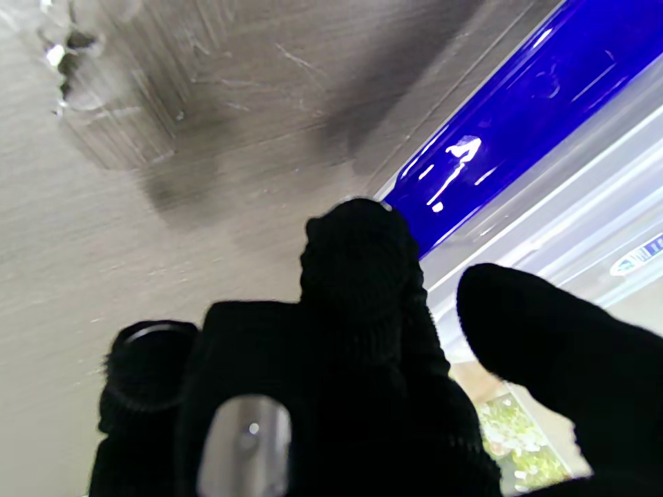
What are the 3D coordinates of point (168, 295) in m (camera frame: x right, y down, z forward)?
(-0.079, 0.023, 0.179)

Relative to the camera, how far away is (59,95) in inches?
3.65

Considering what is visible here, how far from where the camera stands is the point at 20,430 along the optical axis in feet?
0.74

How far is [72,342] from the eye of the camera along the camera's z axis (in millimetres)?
177

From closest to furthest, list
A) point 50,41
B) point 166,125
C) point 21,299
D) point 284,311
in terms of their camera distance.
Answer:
point 284,311
point 50,41
point 166,125
point 21,299

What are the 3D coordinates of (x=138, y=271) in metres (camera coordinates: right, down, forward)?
(-0.083, 0.010, 0.158)

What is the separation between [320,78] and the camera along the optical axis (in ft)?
0.40

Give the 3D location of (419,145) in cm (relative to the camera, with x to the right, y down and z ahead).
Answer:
(3.8, -4.5, 16.7)

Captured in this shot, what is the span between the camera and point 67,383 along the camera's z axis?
205mm

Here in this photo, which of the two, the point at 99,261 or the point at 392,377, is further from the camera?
the point at 99,261

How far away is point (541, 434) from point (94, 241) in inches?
18.02

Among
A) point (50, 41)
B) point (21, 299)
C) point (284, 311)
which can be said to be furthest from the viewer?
point (21, 299)

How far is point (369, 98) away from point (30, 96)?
10.2cm

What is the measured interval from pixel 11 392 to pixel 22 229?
12.9 centimetres

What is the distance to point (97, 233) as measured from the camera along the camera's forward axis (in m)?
0.13

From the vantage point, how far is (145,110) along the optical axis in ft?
0.34

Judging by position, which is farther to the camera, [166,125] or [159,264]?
[159,264]

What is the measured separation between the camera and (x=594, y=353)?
0.222 ft

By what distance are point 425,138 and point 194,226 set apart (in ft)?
0.34

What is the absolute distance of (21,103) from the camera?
90 millimetres

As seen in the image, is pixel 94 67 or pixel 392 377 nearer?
pixel 392 377

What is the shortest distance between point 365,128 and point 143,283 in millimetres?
117
